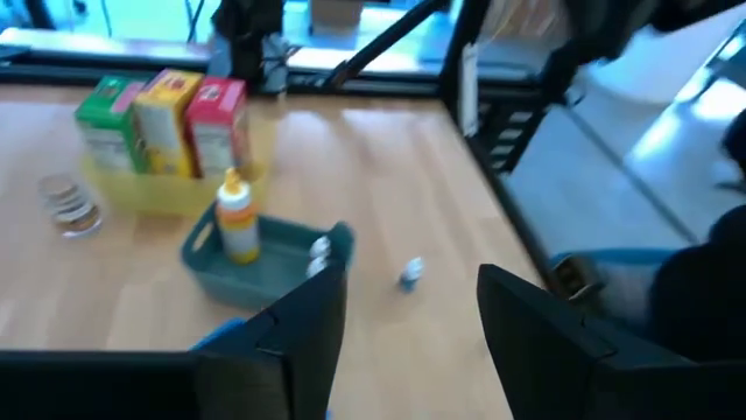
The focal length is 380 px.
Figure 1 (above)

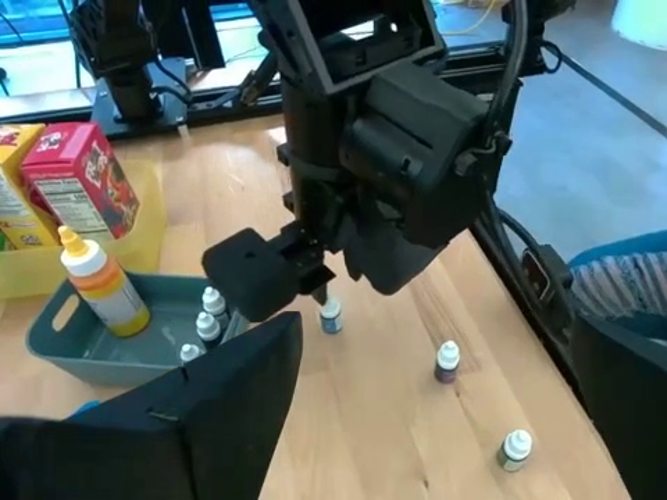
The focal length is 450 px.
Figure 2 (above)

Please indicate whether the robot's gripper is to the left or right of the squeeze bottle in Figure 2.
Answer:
Right
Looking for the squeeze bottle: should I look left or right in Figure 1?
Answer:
Left
